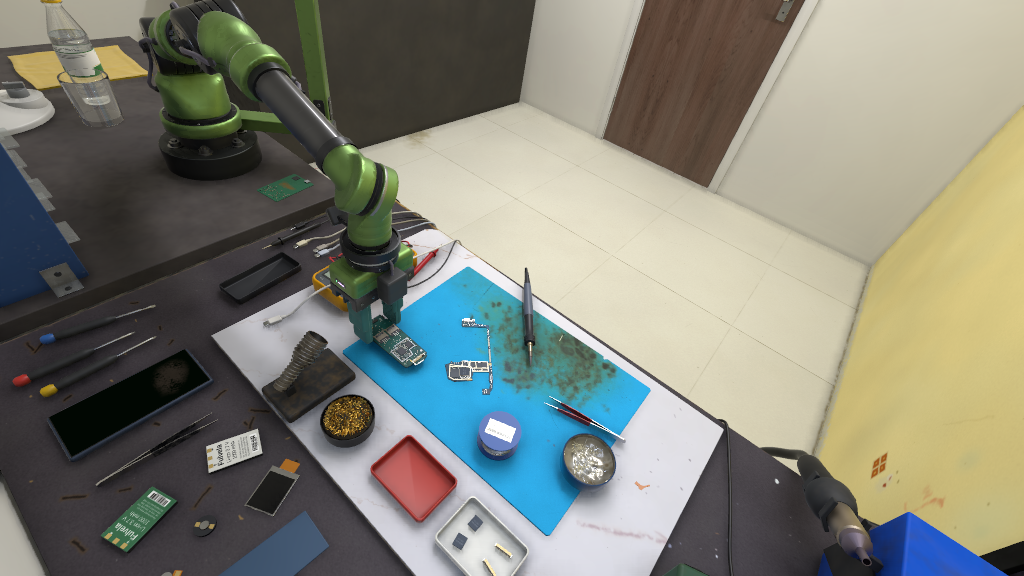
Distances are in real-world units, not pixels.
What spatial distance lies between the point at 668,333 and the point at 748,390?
353 millimetres

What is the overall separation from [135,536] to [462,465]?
1.066 ft

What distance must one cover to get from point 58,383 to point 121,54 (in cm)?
111.4

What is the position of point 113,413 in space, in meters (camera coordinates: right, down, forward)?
(-0.458, 0.144, 0.513)

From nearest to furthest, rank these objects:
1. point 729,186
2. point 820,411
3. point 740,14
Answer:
1. point 820,411
2. point 740,14
3. point 729,186

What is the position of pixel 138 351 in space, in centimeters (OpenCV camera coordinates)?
(-48.9, 8.3, 58.4)

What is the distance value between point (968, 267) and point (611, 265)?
1185 millimetres

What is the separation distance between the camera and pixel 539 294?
1888 mm

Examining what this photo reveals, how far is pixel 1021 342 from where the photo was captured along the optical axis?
2.998ft

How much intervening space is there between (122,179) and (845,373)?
229.2 centimetres

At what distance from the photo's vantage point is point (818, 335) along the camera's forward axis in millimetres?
1971

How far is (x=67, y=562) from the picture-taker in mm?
418

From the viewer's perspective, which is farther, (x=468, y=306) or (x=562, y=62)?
(x=562, y=62)

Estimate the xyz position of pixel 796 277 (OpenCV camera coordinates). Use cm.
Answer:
(144.4, -5.3, 226.6)

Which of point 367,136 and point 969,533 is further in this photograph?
point 367,136

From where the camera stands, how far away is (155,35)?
2.214ft

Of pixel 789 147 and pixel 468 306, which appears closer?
pixel 468 306

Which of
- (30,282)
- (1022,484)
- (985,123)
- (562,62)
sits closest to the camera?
(30,282)

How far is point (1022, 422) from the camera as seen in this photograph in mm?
778

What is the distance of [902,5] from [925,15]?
0.323ft

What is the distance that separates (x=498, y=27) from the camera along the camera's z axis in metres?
2.798

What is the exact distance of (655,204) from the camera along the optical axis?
2.579m

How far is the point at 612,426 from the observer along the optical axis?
59.9 cm
